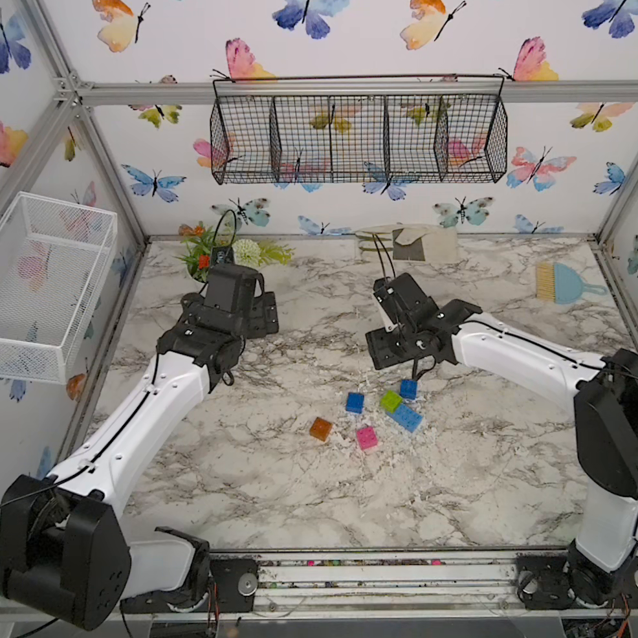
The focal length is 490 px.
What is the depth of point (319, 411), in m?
0.94
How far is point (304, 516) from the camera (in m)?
0.82
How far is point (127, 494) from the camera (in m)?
0.46
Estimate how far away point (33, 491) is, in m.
0.41
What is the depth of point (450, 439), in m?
0.91
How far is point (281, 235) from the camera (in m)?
1.27
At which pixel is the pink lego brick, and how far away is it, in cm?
(366, 436), 88.9 cm
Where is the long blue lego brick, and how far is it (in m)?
(405, 416), 0.921 m
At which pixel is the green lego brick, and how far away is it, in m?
(391, 400), 0.918 m
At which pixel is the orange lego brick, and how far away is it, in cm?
(321, 428), 90.0 cm
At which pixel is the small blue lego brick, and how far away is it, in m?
(354, 402), 0.933 m
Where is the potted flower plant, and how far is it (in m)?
(200, 241), 0.983 m
